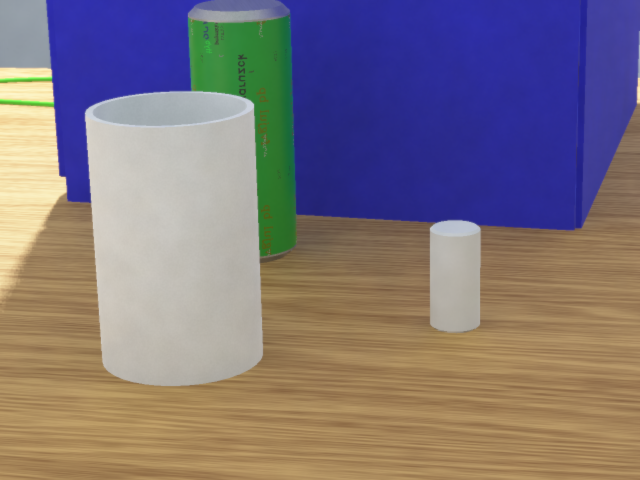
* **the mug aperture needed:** 70 mm
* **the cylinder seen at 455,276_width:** 22 mm
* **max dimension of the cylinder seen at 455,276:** 52 mm
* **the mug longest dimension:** 133 mm
